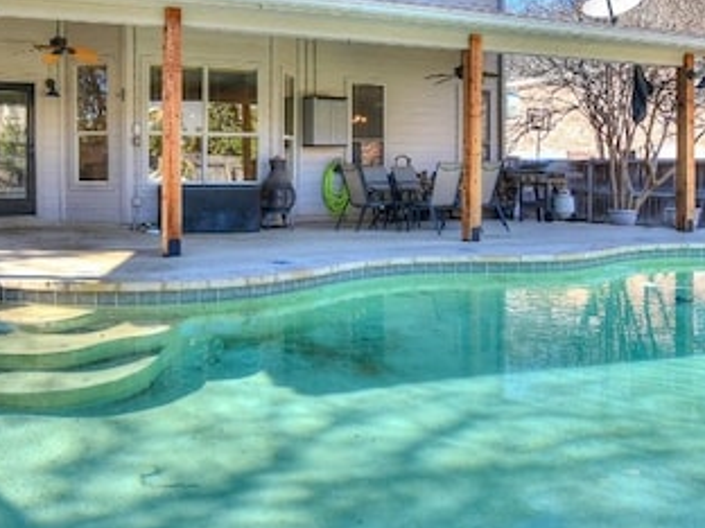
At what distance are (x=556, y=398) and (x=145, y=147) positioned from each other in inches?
255

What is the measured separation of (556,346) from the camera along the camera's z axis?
5.65 metres

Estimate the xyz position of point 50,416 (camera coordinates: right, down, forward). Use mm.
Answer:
(-1496, 765, 3648)

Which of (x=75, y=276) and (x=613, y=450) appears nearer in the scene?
(x=613, y=450)

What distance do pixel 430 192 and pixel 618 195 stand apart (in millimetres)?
4078

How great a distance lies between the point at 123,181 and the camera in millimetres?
9392

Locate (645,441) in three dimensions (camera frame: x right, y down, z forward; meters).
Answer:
(1.31, 0.80, 3.95)

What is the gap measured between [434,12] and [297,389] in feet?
16.5

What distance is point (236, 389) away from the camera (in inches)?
171

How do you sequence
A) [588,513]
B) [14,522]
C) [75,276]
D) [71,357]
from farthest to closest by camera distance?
[75,276] → [71,357] → [588,513] → [14,522]

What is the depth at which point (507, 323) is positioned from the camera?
245 inches

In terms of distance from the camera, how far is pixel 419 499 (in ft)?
10.2

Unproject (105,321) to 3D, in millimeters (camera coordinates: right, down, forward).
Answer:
(-1779, 424, 5297)

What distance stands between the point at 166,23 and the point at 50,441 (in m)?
4.63

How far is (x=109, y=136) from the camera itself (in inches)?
370

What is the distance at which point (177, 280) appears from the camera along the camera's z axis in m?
5.88

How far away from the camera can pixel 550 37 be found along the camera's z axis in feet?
30.4

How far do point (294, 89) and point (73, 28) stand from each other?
3.22 meters

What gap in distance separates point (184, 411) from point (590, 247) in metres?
6.22

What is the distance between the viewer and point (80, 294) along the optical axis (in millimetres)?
5612

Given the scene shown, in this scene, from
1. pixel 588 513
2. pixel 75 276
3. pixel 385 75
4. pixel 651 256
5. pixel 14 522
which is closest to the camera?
pixel 14 522

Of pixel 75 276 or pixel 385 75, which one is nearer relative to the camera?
pixel 75 276

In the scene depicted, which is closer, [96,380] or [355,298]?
[96,380]
